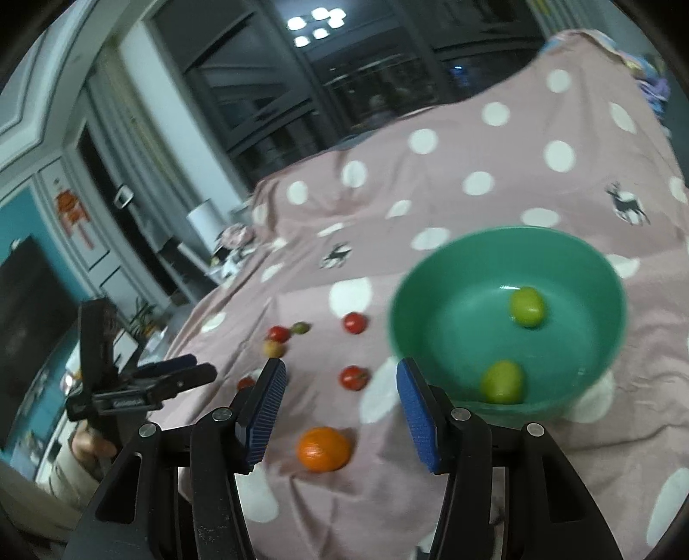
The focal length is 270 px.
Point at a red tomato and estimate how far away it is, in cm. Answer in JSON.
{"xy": [352, 378], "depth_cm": 26.0}
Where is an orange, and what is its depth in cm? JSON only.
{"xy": [324, 449], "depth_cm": 18.8}
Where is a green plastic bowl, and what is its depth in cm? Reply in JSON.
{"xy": [448, 319], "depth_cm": 27.3}
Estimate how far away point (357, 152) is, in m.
0.628
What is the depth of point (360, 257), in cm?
50.6
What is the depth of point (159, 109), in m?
1.049
